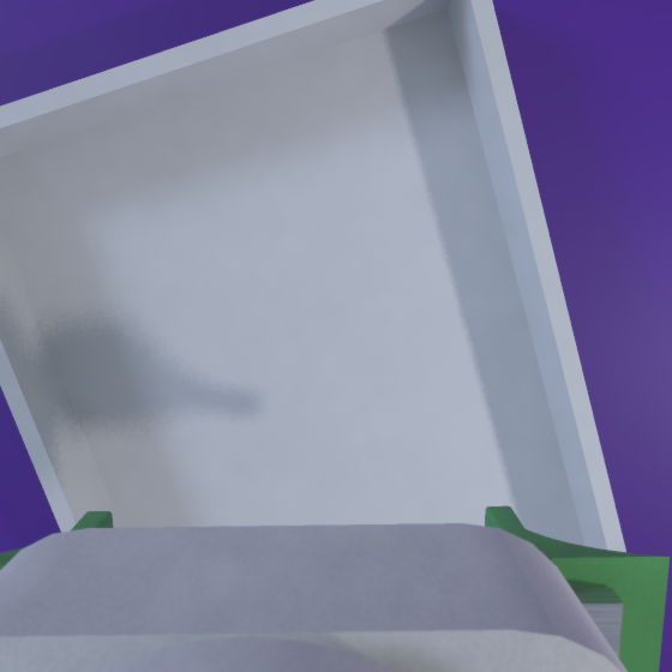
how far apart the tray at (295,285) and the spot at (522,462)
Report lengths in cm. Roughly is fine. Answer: approximately 11 centimetres
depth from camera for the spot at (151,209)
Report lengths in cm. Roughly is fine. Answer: approximately 21 centimetres
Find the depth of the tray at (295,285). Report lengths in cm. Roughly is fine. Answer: approximately 22 centimetres
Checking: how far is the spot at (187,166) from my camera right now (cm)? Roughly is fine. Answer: approximately 21 centimetres
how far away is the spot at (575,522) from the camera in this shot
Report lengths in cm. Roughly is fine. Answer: approximately 23 centimetres
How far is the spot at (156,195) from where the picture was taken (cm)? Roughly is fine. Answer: approximately 21 centimetres
